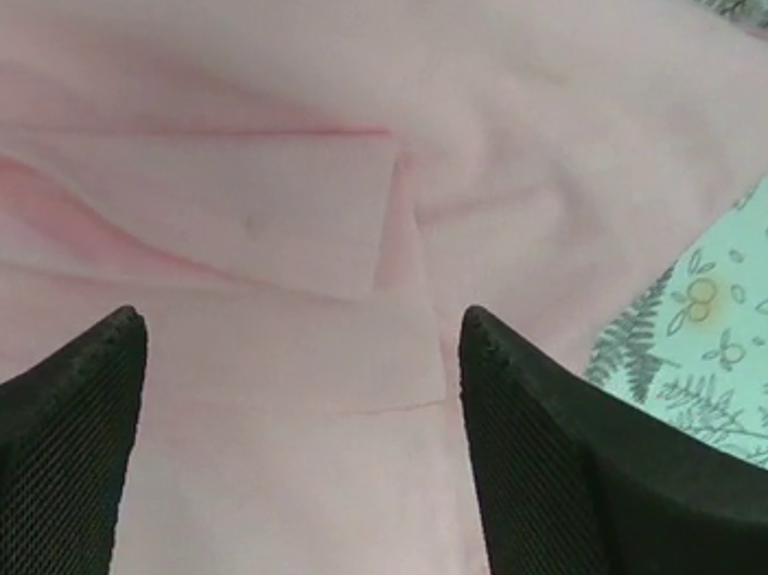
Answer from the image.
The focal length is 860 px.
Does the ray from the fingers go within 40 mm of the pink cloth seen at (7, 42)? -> no
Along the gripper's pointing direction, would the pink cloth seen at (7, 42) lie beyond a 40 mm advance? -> yes
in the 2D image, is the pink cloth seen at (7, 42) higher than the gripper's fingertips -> yes
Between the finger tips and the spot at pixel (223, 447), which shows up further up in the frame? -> the finger tips
